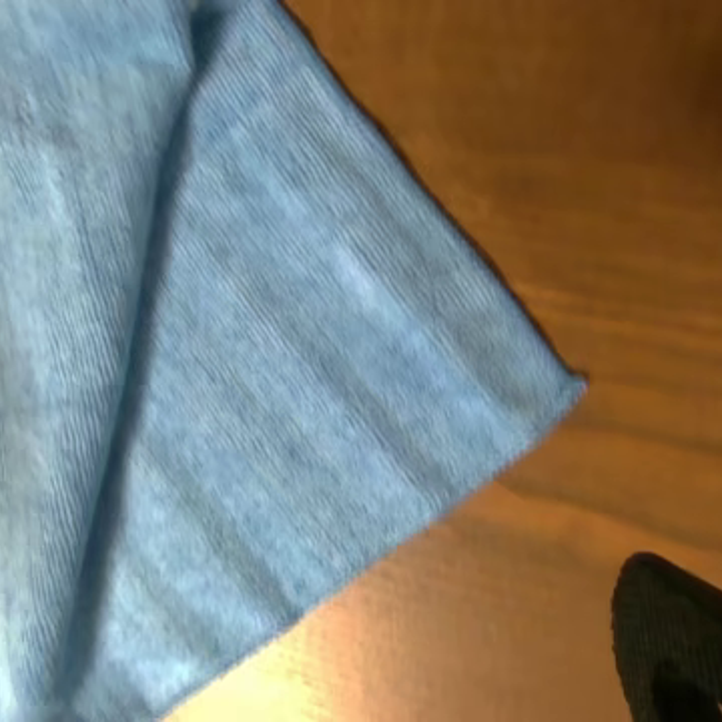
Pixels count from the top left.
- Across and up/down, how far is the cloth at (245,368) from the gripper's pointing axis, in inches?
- Go 0.7 in to the left and 1.1 in down.
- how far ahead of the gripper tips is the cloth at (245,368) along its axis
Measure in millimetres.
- Around 138 mm forward.
